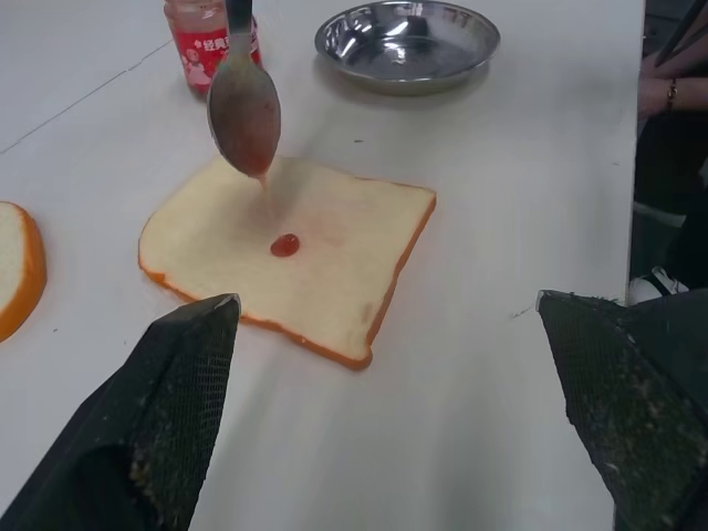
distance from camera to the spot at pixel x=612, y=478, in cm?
7.3 centimetres
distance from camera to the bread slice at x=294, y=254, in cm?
22.7 centimetres
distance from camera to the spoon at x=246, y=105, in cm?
17.6 centimetres
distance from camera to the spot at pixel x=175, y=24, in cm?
28.3 centimetres
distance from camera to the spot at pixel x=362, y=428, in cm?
17.4 centimetres
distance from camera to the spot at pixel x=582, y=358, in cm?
8.4 centimetres
